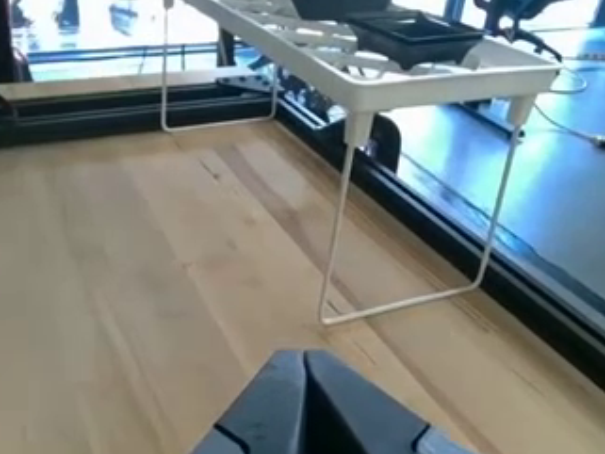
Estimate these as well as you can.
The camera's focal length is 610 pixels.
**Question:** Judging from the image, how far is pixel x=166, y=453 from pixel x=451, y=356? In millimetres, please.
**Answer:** 178 mm.

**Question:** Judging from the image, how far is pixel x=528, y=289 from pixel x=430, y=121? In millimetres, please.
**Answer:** 2970 mm.

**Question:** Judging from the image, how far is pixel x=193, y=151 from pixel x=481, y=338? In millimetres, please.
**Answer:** 326 mm.

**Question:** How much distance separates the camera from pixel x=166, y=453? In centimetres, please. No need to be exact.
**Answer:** 28 cm.

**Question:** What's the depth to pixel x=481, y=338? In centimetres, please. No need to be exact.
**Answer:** 39 cm.

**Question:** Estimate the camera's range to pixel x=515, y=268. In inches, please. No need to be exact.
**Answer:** 17 in.

